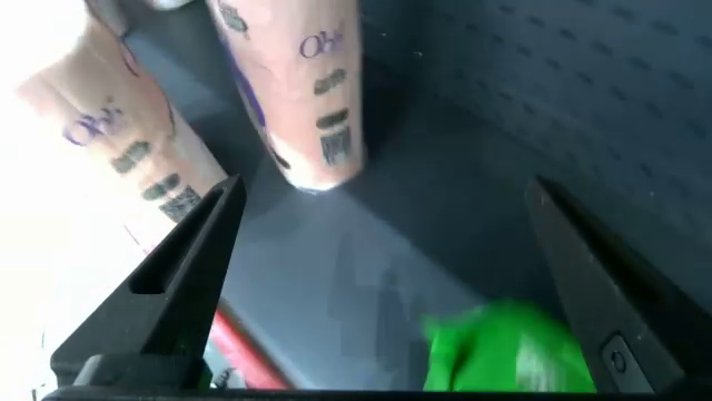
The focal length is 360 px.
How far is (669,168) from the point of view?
259mm

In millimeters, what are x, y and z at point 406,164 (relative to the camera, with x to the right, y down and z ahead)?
(48, -33, 325)

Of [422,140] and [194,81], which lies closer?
[422,140]

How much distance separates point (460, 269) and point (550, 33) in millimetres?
183

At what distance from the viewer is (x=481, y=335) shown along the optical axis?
150 millimetres

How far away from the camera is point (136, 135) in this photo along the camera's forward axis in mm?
210

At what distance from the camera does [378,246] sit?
0.286m

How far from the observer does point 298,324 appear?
25.7 centimetres

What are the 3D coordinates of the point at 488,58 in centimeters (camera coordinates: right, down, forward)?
(11.3, -12.0, 30.3)

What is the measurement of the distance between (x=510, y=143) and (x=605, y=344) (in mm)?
278

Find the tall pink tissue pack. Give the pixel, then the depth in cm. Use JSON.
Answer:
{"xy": [300, 100], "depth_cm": 23.4}

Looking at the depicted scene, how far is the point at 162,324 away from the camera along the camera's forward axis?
0.072m

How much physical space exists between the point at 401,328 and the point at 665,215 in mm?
222

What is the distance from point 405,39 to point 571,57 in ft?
0.479

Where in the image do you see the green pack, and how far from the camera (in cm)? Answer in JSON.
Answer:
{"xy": [506, 351], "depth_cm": 14.6}

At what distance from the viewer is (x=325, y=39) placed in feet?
0.688

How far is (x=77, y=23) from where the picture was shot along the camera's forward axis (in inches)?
6.59

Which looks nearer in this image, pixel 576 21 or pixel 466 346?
pixel 466 346

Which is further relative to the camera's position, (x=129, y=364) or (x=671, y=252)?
(x=671, y=252)
